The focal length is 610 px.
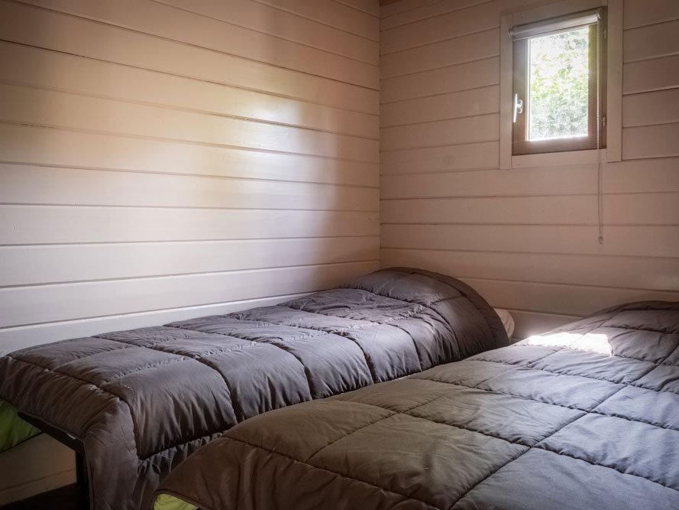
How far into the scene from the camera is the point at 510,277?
3321 millimetres

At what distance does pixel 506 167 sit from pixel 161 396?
7.46 ft

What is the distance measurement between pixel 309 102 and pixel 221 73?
61cm

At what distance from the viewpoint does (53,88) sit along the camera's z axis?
2.33m

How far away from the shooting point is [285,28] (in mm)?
3253

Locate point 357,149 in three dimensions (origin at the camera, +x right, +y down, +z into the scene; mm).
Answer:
(111, -639, 3728)

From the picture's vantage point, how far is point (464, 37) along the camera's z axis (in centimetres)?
347

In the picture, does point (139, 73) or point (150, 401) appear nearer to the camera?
point (150, 401)

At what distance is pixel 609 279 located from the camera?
298 centimetres

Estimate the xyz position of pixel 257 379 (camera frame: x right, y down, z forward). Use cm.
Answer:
(-26, 40, 198)

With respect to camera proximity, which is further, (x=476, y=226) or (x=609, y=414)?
(x=476, y=226)

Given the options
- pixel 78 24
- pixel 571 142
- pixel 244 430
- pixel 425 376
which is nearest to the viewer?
pixel 244 430

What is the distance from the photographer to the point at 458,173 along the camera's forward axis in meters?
3.51

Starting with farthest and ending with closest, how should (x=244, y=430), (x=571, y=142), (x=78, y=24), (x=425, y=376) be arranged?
(x=571, y=142) → (x=78, y=24) → (x=425, y=376) → (x=244, y=430)

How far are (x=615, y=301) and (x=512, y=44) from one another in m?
1.43

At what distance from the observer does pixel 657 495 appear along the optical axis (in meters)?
1.10

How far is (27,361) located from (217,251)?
108 centimetres

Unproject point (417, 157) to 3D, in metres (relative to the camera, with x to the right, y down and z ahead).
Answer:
(0.47, -0.59, 3.70)

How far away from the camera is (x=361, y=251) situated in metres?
3.78

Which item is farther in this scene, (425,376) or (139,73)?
(139,73)

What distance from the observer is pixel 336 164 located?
358cm

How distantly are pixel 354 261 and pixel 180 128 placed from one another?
1.40m

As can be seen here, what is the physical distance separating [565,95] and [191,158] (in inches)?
73.7
